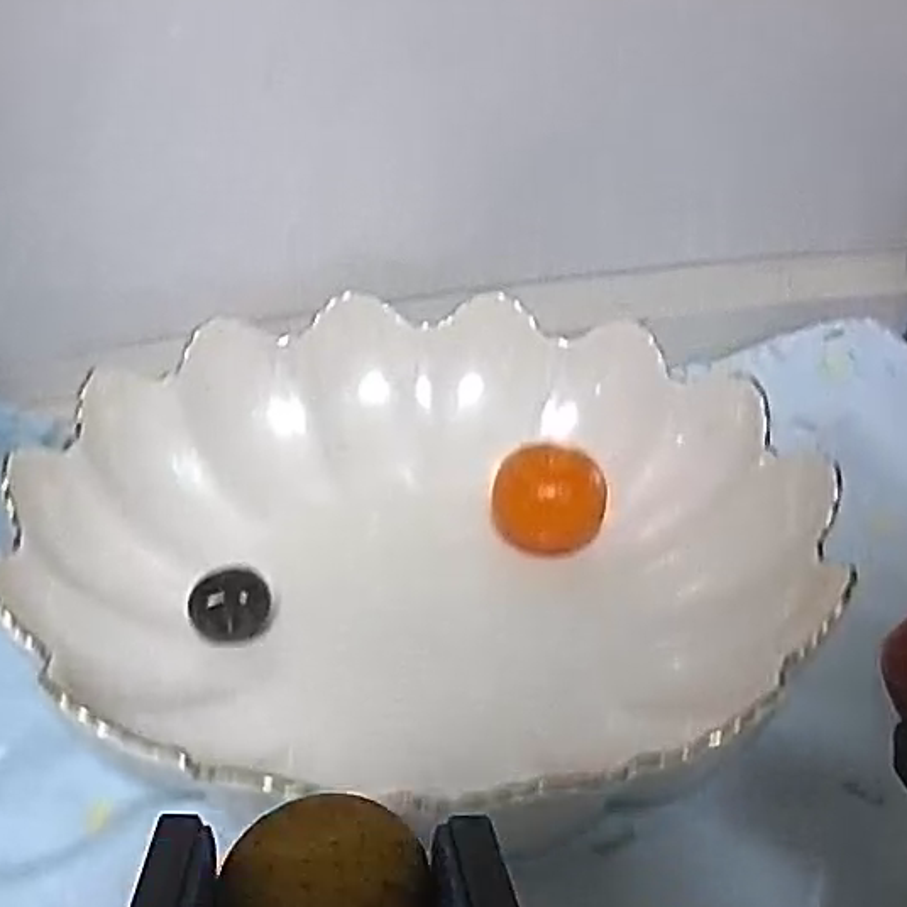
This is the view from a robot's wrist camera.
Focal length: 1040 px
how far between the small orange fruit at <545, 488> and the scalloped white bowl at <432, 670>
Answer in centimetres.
Just about 8.4 centimetres.
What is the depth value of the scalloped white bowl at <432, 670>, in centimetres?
The scalloped white bowl at <432, 670> sits about 35.1 centimetres away.
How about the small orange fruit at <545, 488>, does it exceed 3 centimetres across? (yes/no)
Yes
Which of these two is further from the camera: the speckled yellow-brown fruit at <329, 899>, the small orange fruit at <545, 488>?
The small orange fruit.
